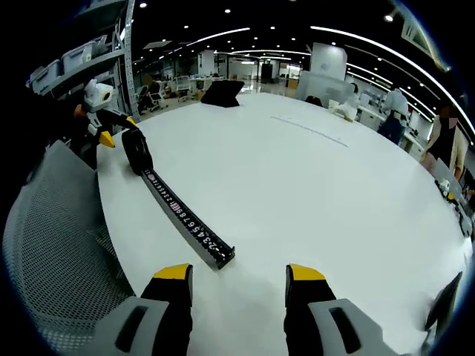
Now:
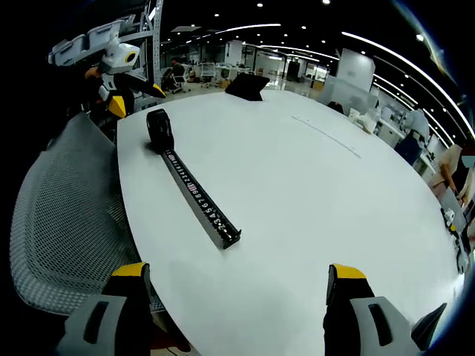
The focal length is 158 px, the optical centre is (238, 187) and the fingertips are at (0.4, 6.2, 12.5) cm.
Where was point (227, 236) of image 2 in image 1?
[220, 256]
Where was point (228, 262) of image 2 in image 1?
[225, 282]
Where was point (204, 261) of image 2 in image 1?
[198, 283]
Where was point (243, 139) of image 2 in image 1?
[223, 147]
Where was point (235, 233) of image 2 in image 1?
[229, 251]
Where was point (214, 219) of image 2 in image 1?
[204, 238]
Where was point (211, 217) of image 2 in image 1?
[199, 237]
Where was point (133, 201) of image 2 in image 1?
[118, 227]
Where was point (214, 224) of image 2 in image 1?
[204, 244]
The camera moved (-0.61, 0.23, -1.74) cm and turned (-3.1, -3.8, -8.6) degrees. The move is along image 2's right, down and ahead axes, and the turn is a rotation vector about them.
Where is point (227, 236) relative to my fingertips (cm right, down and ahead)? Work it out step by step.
Match in image 1: (220, 256)
Lens distortion: small
With the camera's turn undone = (220, 256) rotated by (3.1, 3.8, 8.6) degrees = (222, 243)
Disparity in y = 243 - 236 = 7 px, too small to triangulate
Depth ≈ 17.3 cm
Right of the camera ≈ -1.3 cm
Down from the camera ≈ 5.6 cm
From the fingertips = (right, down, depth) - fingertips = (-1.3, 5.6, 17.3) - (0.4, 6.2, 12.5) = (-1.7, -0.6, 4.8) cm
Between the fingers? no
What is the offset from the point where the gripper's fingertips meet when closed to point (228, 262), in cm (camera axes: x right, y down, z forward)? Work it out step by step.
Match in image 1: (225, 282)
Lens distortion: too large to triangulate
Depth ≈ 16.2 cm
Right of the camera ≈ -1.2 cm
Down from the camera ≈ 8.4 cm
From the fingertips = (right, down, depth) - fingertips = (-1.2, 8.4, 16.2) - (0.4, 6.2, 12.5) = (-1.6, 2.2, 3.7) cm
Between the fingers? no
